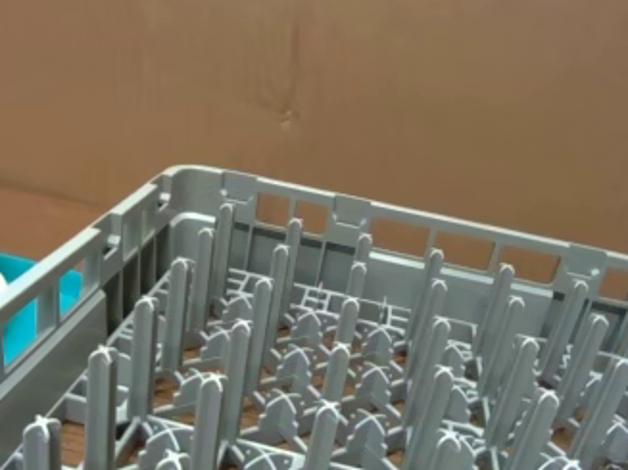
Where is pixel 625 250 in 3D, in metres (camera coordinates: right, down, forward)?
(0.273, 0.014, 0.556)

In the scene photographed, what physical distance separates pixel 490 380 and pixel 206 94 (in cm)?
36.3

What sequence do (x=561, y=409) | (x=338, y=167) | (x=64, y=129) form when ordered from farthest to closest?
(x=64, y=129), (x=338, y=167), (x=561, y=409)

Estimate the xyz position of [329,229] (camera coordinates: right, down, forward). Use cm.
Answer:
(1.2, -0.4, 50.4)

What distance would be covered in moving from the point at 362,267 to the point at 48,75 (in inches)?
14.90

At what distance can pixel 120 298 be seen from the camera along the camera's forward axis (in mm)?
419

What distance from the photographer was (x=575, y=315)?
478mm

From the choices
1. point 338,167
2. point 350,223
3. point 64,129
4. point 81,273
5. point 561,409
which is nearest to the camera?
point 81,273

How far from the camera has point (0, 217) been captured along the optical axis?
0.601 meters

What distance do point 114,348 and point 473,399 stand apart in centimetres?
24.5

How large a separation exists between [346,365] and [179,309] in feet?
0.369

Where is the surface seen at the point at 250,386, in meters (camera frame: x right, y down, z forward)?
(-0.040, 0.096, 0.388)

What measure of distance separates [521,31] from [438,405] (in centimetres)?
34.5

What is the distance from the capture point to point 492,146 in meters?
0.555

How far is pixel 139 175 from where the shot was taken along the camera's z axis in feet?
2.090

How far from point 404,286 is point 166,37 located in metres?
0.320

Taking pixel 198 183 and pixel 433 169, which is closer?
pixel 198 183

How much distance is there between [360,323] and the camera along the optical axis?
1.612 feet

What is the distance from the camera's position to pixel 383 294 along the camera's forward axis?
0.512 m

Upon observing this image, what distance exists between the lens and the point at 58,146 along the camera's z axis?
0.647m

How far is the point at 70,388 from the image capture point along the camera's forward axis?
1.160 ft

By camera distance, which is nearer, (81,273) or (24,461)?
(24,461)

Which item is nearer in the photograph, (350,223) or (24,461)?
(24,461)
